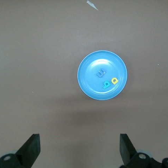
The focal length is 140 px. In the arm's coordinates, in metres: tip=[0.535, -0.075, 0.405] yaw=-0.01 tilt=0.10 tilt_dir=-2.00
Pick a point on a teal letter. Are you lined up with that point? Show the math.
Teal letter: pixel (107, 84)
Where the gripper would land: (90, 83)
Offset right in the image ≈ 0.069 m
Offset up in the image ≈ -0.005 m
Image right, in the arm's axes = (cos(yaw), sin(yaw)) = (cos(-0.01), sin(-0.01)) = (1.000, -0.010)
Image up, in the arm's axes = (-sin(yaw), cos(yaw)) = (0.010, 1.000)
Move = offset right × image right + offset up × image up = 0.069 × (1.000, -0.010) + (-0.005) × (0.010, 1.000) = (0.069, -0.006) m
Goal = tip + move = (0.535, -0.075) + (0.069, -0.006) = (0.604, -0.081) m
Distance to move = √(0.069² + (-0.006)²) = 0.069 m
Lined up (within 0.02 m)? 0.069 ≥ 0.02, so no
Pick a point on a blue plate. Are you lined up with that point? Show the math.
Blue plate: pixel (90, 84)
Where the gripper would land: (90, 83)
Offset right in the image ≈ 0.001 m
Offset up in the image ≈ -0.004 m
Image right, in the arm's axes = (cos(yaw), sin(yaw)) = (cos(-0.01), sin(-0.01)) = (1.000, -0.010)
Image up, in the arm's axes = (-sin(yaw), cos(yaw)) = (0.010, 1.000)
Move = offset right × image right + offset up × image up = 0.001 × (1.000, -0.010) + (-0.004) × (0.010, 1.000) = (0.001, -0.004) m
Goal = tip + move = (0.535, -0.075) + (0.001, -0.004) = (0.536, -0.079) m
Distance to move = √(0.001² + (-0.004)²) = 0.004 m
Lined up (within 0.02 m)? 0.004 < 0.02, so yes
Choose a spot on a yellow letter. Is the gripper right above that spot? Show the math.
Yellow letter: pixel (114, 81)
Where the gripper would land: (90, 83)
Offset right in the image ≈ 0.099 m
Offset up in the image ≈ 0.007 m
Image right, in the arm's axes = (cos(yaw), sin(yaw)) = (cos(-0.01), sin(-0.01)) = (1.000, -0.010)
Image up, in the arm's axes = (-sin(yaw), cos(yaw)) = (0.010, 1.000)
Move = offset right × image right + offset up × image up = 0.099 × (1.000, -0.010) + 0.007 × (0.010, 1.000) = (0.099, 0.006) m
Goal = tip + move = (0.535, -0.075) + (0.099, 0.006) = (0.634, -0.069) m
Distance to move = √(0.099² + 0.006²) = 0.099 m
Lined up (within 0.02 m)? 0.099 ≥ 0.02, so no
